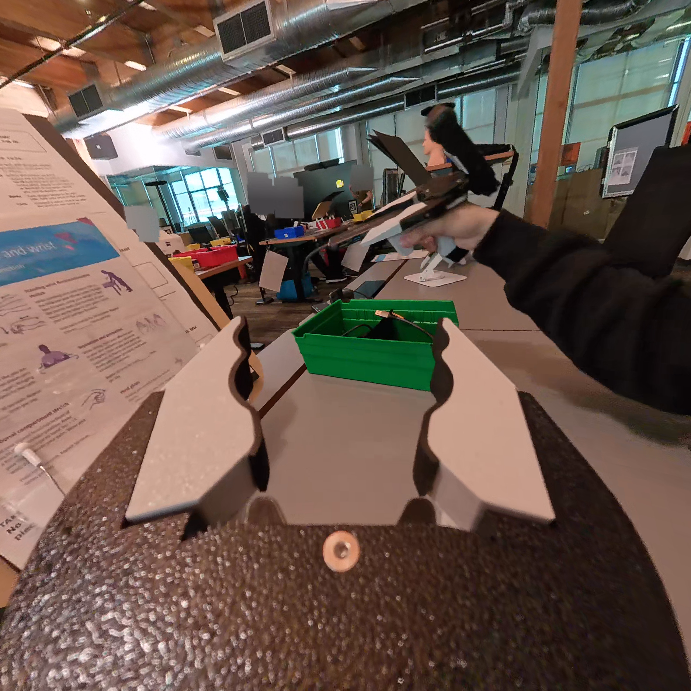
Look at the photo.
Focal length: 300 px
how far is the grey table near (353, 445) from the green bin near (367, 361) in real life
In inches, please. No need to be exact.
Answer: Roughly 7 in
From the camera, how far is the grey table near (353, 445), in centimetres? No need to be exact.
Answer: Roughly 44 cm
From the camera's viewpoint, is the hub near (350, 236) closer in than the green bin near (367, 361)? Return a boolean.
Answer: True
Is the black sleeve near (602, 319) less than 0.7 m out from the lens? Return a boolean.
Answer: True
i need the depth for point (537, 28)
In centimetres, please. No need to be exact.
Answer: Roughly 376 cm
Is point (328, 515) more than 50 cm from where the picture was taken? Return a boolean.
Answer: False
